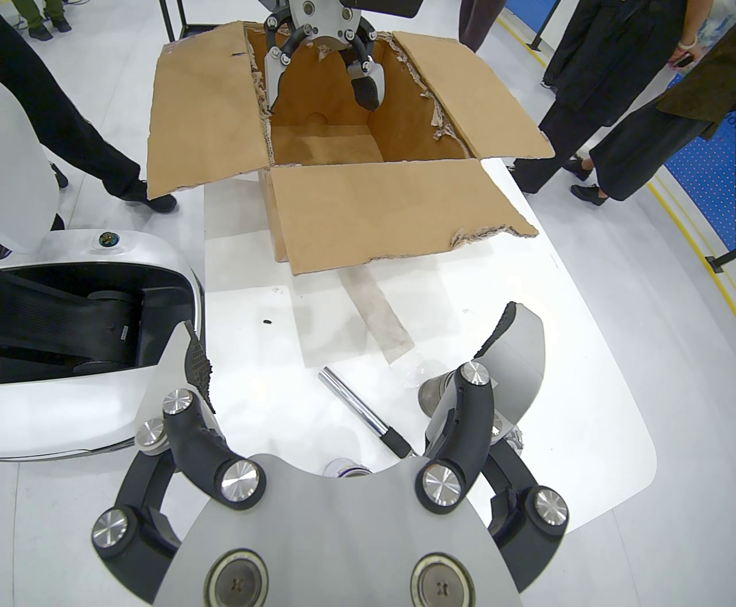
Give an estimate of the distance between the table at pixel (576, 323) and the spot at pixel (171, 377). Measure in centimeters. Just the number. 54.9
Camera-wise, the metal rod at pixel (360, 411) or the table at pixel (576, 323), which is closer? metal rod
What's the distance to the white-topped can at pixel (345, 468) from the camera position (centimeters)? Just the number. 29.4
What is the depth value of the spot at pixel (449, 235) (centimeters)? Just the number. 23.4
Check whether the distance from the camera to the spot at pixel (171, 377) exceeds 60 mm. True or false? True
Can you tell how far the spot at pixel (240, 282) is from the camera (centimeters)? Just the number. 37.2
